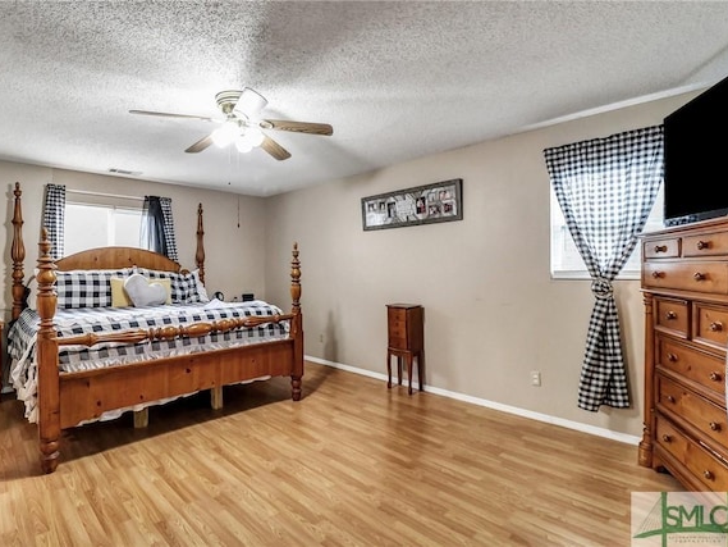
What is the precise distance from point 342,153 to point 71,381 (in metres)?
2.84

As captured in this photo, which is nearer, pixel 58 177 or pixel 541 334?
pixel 541 334

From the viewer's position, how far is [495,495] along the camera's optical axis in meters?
2.11

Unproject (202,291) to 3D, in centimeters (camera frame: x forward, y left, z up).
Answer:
(472, 198, -22)

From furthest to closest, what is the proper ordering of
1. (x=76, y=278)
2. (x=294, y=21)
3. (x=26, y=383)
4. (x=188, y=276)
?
(x=188, y=276) → (x=76, y=278) → (x=26, y=383) → (x=294, y=21)

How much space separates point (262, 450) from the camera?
8.63 ft

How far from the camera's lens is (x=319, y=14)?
1.69m

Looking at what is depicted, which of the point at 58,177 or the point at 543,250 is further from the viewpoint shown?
the point at 58,177

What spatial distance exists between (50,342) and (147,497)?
1.14 meters

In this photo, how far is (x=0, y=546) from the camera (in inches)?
66.2

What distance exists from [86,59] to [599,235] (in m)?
3.37

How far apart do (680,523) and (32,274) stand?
18.1 feet

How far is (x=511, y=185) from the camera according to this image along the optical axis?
3.32 m

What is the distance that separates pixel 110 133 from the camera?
3122mm

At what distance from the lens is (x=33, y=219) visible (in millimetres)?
3999

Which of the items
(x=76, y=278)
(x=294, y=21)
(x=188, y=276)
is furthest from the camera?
(x=188, y=276)

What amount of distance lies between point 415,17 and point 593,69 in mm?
1184

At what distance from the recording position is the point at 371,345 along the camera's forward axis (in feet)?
14.7

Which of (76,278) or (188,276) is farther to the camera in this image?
(188,276)

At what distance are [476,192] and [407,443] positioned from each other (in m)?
2.20

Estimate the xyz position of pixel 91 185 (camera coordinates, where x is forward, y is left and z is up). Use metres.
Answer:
(4.38, 3.13, 1.01)

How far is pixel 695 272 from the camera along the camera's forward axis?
183cm

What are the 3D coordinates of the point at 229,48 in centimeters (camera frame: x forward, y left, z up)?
(192, 67, 112)
